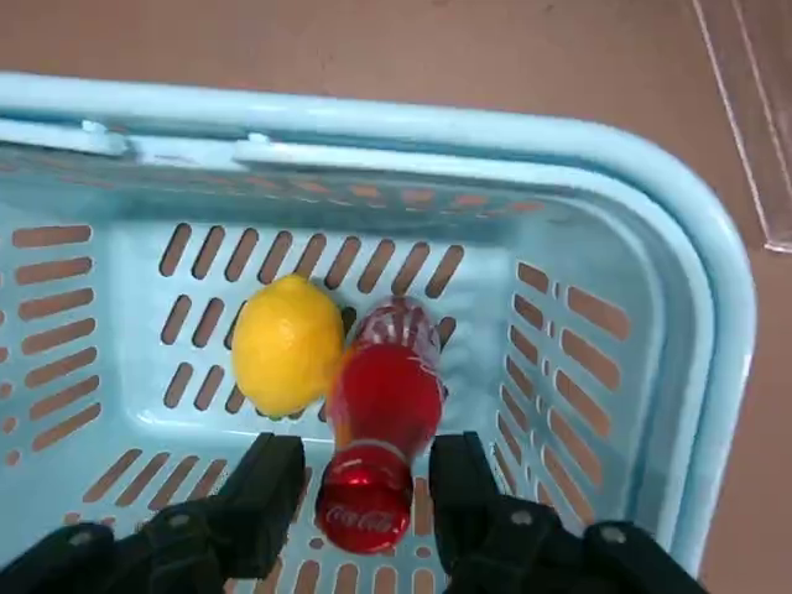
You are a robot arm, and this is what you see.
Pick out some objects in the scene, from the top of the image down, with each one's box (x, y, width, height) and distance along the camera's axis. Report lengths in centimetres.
1. clear plastic container: [693, 0, 99, 252]; 27.2 cm
2. light blue plastic basket: [0, 73, 755, 520]; 18.5 cm
3. yellow lemon: [231, 275, 113, 141]; 25.9 cm

